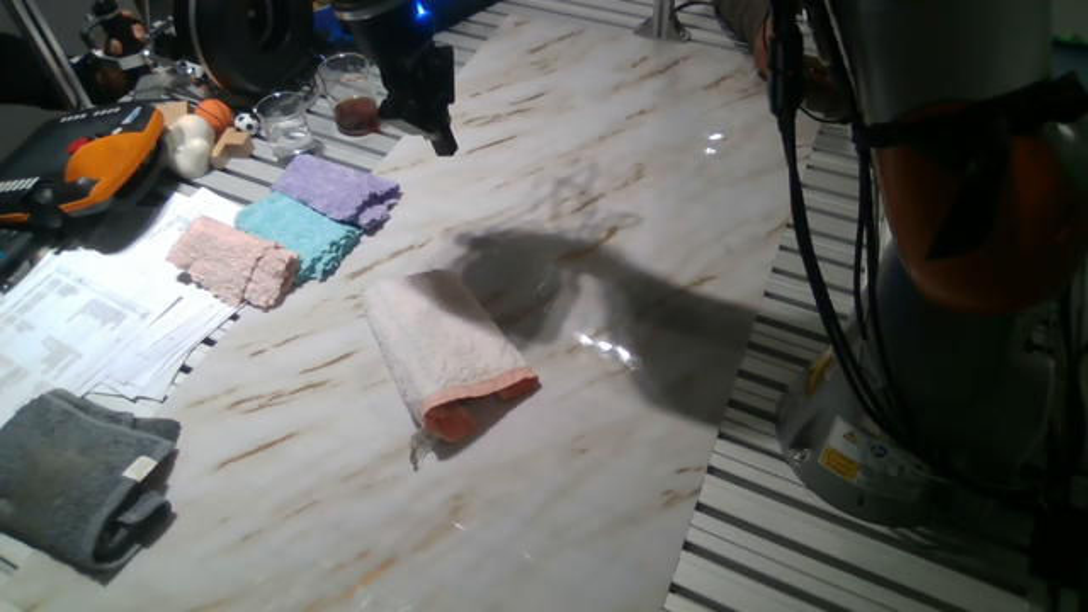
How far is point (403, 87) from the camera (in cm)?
75.3
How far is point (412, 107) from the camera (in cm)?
79.4
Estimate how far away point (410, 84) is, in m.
0.761
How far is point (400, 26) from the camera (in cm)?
71.5
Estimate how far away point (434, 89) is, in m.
0.806
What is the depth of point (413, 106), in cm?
79.2
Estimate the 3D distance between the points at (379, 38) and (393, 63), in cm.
2.6
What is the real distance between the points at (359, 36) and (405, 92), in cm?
6.5
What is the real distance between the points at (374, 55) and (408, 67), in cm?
3.6
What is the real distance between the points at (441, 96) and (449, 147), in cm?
5.5
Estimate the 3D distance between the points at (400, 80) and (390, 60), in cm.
2.1
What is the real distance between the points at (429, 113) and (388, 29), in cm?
10.0
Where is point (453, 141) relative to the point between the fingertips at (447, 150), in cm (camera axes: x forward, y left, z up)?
-0.6, -0.6, 0.8
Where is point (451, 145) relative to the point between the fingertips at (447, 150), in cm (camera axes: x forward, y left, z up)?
-1.4, -0.5, 0.3
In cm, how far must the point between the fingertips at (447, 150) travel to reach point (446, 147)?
1.7
